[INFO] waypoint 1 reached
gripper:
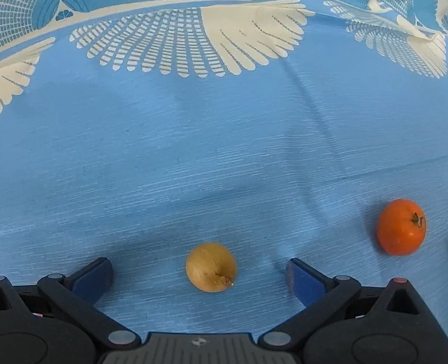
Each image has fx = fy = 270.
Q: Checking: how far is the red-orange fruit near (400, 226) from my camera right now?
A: About 5.4 in.
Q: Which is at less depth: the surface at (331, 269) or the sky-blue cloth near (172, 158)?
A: The surface at (331, 269).
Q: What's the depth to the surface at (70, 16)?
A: About 8.9 in.
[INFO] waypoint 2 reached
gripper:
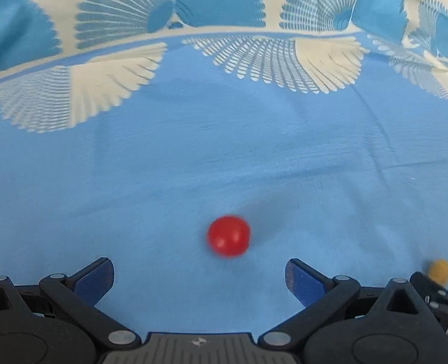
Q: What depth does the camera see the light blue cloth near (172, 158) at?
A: About 9.1 in.
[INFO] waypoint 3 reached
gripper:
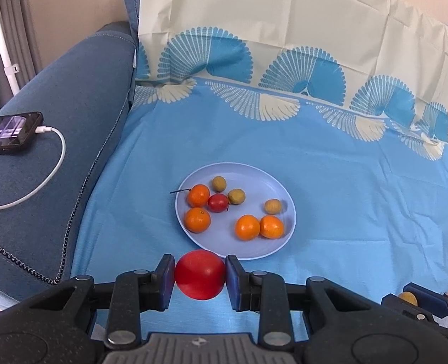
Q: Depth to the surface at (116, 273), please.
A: About 12.7 in.
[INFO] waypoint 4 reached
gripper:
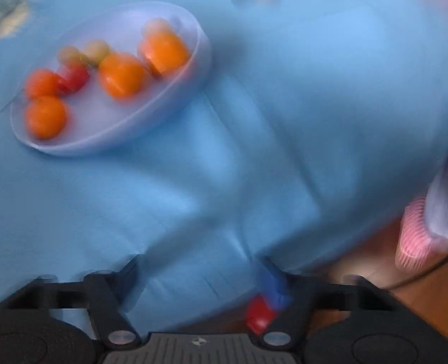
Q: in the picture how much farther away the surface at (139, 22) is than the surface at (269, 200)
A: About 3.0 in.
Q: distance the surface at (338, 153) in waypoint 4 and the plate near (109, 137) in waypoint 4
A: About 6.5 in.
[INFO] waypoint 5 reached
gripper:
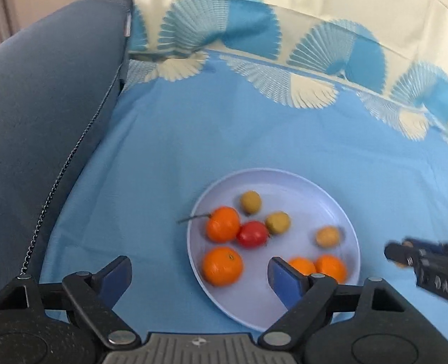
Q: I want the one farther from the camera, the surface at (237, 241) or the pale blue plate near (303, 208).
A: The pale blue plate near (303, 208).
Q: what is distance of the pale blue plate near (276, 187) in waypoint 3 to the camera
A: About 18.3 in.
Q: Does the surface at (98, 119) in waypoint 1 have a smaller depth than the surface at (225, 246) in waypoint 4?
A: No.
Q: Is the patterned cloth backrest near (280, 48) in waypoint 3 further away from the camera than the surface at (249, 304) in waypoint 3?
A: Yes.
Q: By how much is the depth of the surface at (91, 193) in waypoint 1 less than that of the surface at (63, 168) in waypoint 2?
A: 2.8 in.
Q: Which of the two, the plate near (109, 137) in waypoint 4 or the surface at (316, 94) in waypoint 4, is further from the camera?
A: The surface at (316, 94) in waypoint 4.
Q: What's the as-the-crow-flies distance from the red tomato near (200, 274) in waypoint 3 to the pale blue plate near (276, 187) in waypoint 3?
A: About 13.8 in.
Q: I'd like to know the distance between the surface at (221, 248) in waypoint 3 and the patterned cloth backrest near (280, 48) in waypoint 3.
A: About 21.8 in.
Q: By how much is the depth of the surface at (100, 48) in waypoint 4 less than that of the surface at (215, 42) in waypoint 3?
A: 16.1 in.
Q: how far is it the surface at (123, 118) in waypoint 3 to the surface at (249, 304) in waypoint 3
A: About 21.8 in.
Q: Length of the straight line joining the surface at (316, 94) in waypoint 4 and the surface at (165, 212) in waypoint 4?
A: About 6.0 in.
